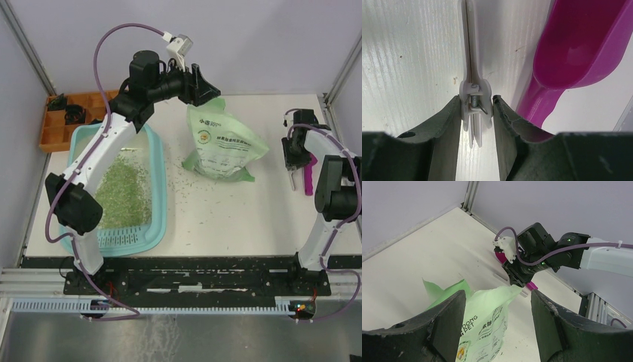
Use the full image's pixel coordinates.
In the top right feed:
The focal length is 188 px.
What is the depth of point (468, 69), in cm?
15.8
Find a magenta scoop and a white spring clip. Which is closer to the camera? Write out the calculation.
Magenta scoop: at (585, 34), depth ≈ 12.1 cm
White spring clip: at (470, 43), depth ≈ 15.2 cm
Depths: 12.1 < 15.2
Closer: magenta scoop
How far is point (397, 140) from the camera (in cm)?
3.8
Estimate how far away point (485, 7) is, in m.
0.141
